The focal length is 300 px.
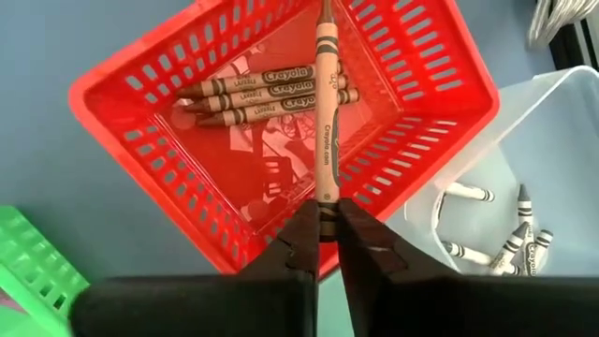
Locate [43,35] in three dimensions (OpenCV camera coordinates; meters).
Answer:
(-0.117, -0.061, 0.139)

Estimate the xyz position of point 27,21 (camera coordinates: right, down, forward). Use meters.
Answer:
(-0.123, -0.067, 0.137)

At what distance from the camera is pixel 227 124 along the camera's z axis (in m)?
0.158

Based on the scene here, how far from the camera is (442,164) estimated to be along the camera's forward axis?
142mm

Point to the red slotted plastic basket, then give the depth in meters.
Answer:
(150, 89), 0.128 meters

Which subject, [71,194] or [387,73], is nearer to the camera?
[71,194]

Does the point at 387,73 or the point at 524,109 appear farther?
the point at 387,73

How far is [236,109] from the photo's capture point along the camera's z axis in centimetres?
15.8

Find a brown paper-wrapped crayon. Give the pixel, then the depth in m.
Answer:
(326,111), 0.107 m

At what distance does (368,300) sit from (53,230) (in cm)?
15.4

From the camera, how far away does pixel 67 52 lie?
0.466 ft

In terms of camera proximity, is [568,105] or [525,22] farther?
[525,22]

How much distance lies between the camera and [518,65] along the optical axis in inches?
8.74

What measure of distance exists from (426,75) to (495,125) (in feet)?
0.146

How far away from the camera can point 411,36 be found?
160 millimetres

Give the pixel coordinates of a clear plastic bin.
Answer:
[552,122]

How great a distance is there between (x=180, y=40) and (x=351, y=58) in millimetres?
105

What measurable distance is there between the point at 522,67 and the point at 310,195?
0.618 ft

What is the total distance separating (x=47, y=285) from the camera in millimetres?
111

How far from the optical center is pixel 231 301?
0.035 m
